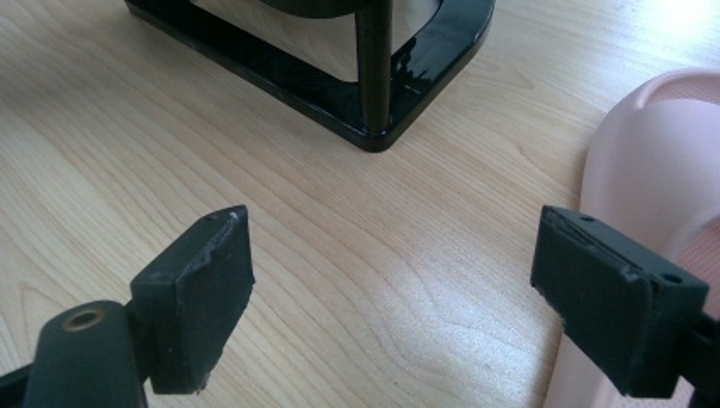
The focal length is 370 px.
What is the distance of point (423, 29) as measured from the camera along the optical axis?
25.4 centimetres

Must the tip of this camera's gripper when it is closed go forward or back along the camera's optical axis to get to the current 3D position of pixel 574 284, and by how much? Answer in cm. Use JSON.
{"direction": "back", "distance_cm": 3.1}

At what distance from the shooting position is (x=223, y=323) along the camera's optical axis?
78 millimetres

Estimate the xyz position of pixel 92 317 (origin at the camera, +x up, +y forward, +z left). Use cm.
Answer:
(-1.9, 6.0, 4.4)

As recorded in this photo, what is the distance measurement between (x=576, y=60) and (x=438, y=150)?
123mm

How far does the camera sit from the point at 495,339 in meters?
0.16

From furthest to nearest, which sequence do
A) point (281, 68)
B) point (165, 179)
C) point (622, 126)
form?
point (281, 68), point (165, 179), point (622, 126)

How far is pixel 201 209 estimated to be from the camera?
8.14 inches

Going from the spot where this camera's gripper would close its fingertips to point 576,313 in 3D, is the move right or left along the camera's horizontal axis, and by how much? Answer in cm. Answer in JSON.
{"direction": "right", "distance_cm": 3.9}

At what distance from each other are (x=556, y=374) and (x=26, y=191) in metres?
0.30

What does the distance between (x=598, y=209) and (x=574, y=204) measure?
25mm

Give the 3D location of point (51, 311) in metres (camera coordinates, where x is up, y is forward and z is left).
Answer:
(-0.054, 0.182, 0.153)

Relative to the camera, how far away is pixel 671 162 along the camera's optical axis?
0.446 feet

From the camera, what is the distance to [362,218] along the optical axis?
0.649 ft

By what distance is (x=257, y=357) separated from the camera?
0.17 meters

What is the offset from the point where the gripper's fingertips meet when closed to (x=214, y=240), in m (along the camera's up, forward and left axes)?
(-0.001, -0.035, 0.039)

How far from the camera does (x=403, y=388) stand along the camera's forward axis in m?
0.16

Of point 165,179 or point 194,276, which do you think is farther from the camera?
point 165,179

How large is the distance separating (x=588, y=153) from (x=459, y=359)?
12.7 cm

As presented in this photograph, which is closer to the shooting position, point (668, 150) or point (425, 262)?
point (668, 150)

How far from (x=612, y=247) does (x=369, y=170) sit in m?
0.15

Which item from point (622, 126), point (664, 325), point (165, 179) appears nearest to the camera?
point (664, 325)

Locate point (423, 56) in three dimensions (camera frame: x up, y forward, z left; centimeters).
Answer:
(9.6, 24.1, -4.2)

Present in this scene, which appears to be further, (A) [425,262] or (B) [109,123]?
(B) [109,123]

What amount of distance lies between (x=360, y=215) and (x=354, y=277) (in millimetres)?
35

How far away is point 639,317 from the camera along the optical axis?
6.4 cm

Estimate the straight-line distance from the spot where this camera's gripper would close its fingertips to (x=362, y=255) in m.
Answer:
0.08
